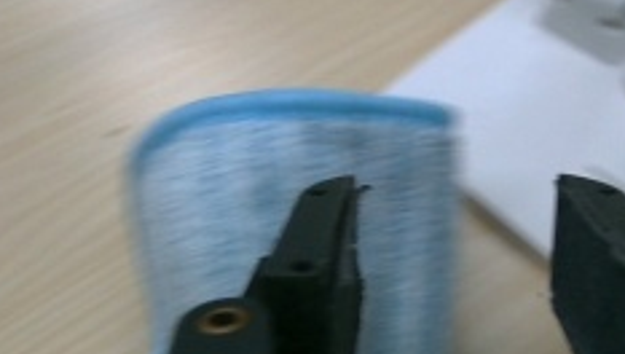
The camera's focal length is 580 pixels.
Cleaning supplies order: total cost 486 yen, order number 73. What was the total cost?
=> 486 yen
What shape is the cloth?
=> Roughly rectangular with rounded corners
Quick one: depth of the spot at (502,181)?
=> 21.9 cm
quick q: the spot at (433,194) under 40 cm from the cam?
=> Yes
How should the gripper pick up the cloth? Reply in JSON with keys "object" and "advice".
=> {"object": "cloth", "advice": "Pinch an edge gently and lift slowly"}
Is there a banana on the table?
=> No, there isn't one.
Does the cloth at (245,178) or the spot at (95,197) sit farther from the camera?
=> The spot at (95,197)
